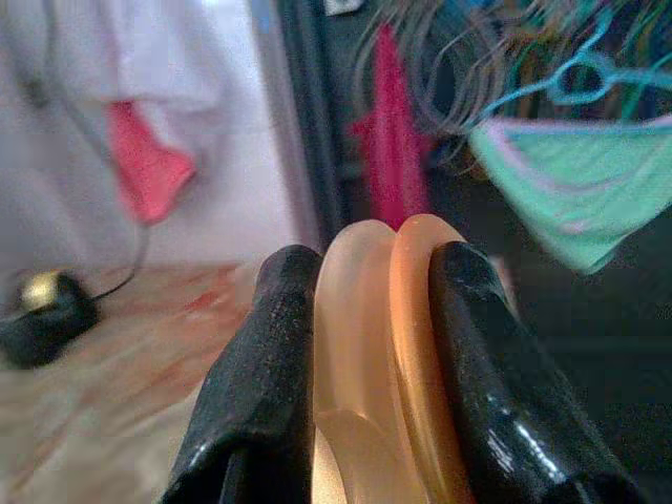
The picture puts the spot at pixel 40,386 at a depth of thirty-six centimetres.
Given the spot at pixel 56,86 and the spot at pixel 345,464, the farther one from the lens is the spot at pixel 56,86.
Between the spot at pixel 439,258 and the spot at pixel 385,63, the object deeper in the scene is the spot at pixel 385,63.
Measured from the camera, the spot at pixel 89,334 is forty-two centimetres away.
The spot at pixel 397,394 has a depth from the camera of seven centimetres.
As the crow flies, the spot at pixel 385,63 to the spot at pixel 89,334 is forty-eight centimetres.
